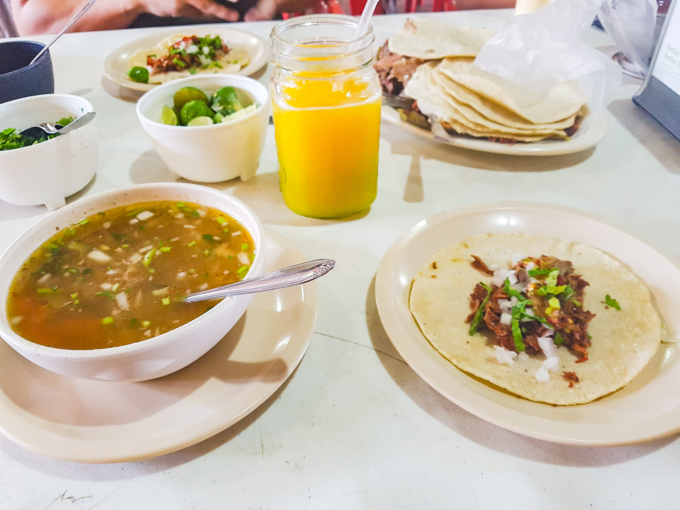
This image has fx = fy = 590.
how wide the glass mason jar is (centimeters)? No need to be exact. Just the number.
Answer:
7
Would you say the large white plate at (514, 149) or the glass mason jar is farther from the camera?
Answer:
large white plate
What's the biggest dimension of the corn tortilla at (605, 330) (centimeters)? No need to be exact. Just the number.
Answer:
15
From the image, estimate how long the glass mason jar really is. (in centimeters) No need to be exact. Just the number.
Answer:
14
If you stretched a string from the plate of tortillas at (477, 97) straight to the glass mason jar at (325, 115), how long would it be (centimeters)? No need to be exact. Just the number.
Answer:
17
